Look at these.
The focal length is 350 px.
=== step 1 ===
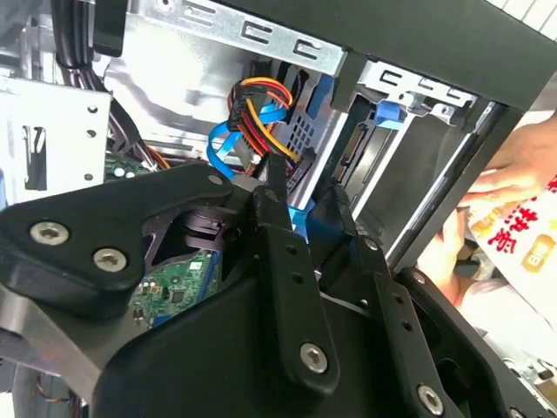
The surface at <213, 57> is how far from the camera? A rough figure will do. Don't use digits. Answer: twenty-nine centimetres
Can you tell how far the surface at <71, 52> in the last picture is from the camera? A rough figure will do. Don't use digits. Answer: thirteen centimetres
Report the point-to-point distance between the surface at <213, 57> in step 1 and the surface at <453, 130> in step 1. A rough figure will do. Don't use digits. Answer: twenty centimetres
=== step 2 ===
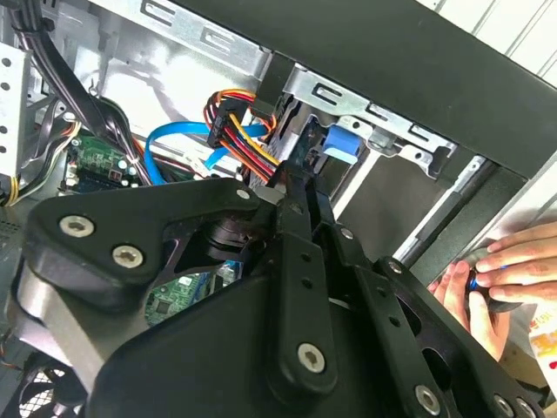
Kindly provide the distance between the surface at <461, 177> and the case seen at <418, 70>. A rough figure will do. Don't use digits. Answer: six centimetres
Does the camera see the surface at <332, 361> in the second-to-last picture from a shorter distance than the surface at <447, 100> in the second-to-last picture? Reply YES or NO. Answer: YES
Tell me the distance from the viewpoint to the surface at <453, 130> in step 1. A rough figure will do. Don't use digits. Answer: twenty-two centimetres
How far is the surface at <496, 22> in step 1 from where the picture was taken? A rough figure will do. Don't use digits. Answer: sixteen centimetres
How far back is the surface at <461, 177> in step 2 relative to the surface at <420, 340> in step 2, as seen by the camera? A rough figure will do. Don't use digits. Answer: six centimetres
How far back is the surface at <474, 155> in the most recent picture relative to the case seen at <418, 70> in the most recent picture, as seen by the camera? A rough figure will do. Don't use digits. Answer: two centimetres
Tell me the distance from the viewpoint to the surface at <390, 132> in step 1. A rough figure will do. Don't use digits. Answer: twenty centimetres
